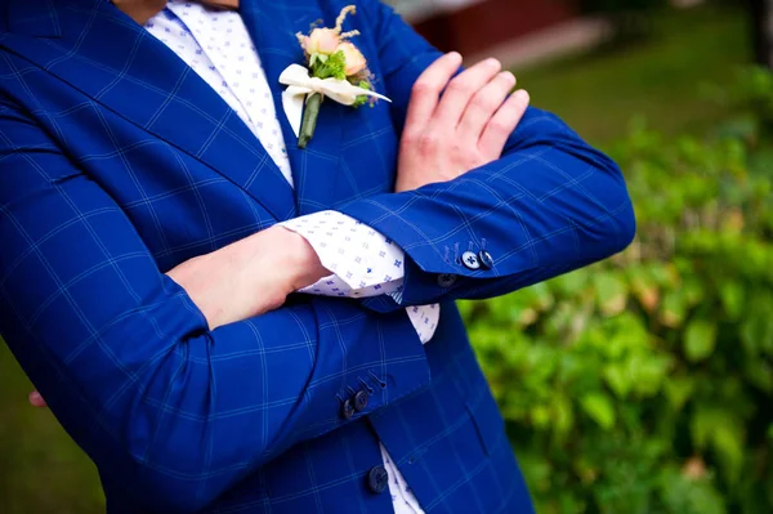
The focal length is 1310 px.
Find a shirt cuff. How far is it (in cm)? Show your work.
Location: (351, 255)
Opposite edges: (291, 219), (401, 289)
Span in the image = sqrt((401 - 291)^2 + (289 - 219)^2) = 130 px
True span: about 11.5 cm
Distance = focal length * true span / span in the image = 1310 * 11.5 / 130 = 115.9 cm
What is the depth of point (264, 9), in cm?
129.8
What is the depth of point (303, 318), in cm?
116.5
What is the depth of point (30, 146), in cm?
112.8
